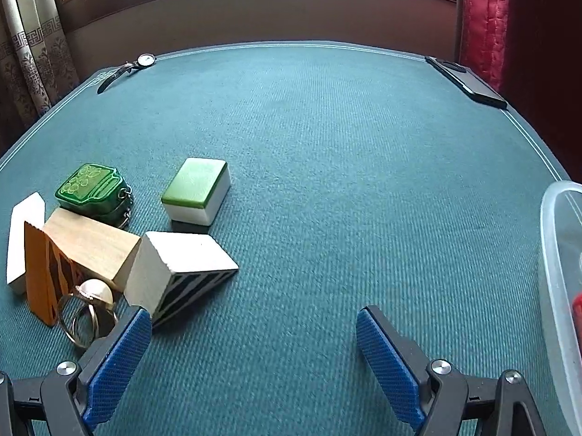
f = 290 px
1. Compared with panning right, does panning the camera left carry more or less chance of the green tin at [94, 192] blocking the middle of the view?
More
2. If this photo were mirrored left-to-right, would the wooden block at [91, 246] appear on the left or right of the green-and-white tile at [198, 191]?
Right
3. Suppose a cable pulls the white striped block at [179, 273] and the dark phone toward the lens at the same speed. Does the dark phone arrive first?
No
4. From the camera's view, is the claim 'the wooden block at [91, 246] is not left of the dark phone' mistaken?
Yes
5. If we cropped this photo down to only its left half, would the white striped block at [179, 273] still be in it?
Yes
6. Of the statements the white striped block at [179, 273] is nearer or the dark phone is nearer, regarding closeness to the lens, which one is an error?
The dark phone is nearer
